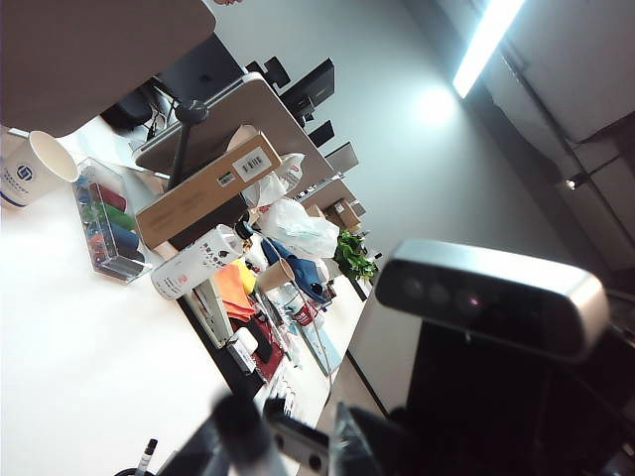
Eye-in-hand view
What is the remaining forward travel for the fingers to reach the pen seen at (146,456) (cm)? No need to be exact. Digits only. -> 18
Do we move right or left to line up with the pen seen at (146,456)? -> left
